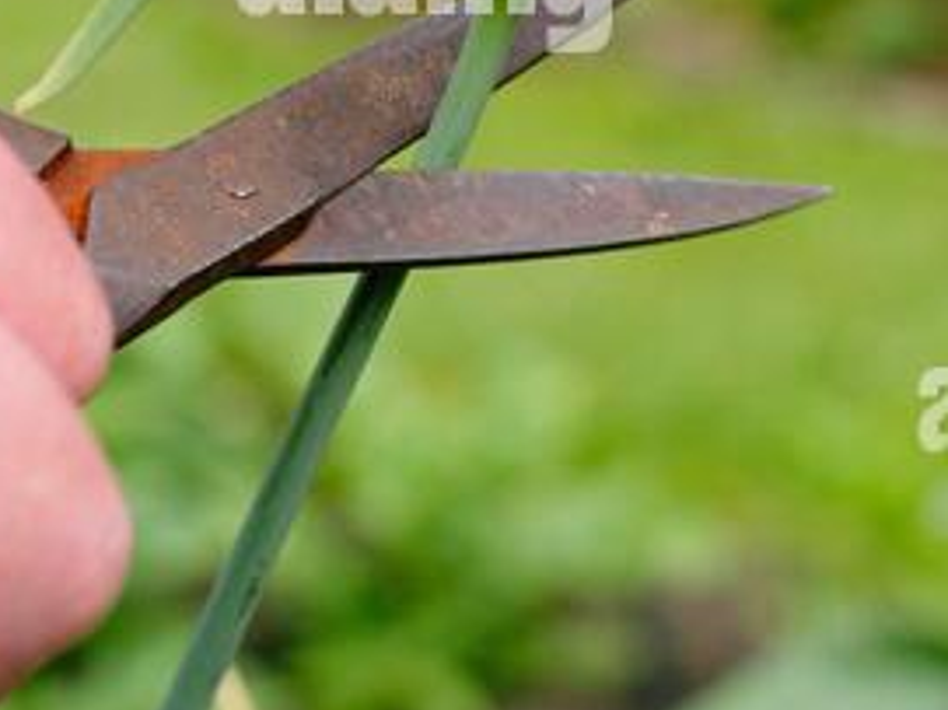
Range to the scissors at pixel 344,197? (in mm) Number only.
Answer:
545
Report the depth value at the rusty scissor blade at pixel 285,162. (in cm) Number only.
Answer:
54.7
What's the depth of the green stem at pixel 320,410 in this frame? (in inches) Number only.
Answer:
20.6
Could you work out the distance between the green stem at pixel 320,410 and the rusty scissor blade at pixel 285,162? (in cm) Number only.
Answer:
3.6
